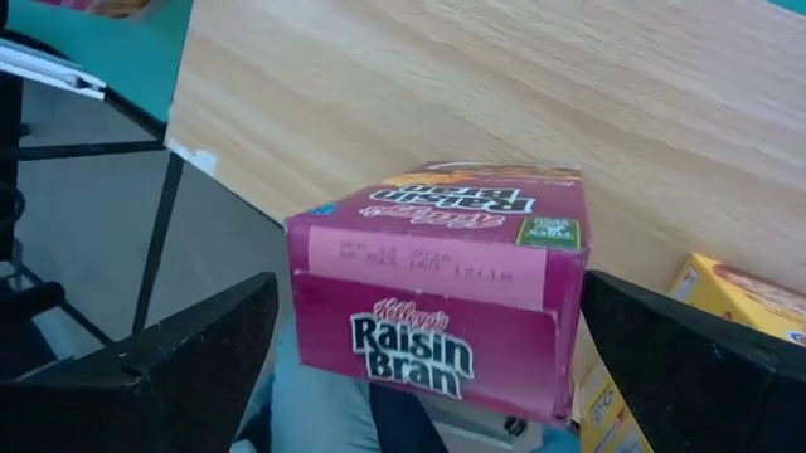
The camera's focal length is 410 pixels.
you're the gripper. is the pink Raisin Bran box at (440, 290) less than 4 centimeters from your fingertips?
Yes.
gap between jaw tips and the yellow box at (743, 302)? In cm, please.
10 centimeters.
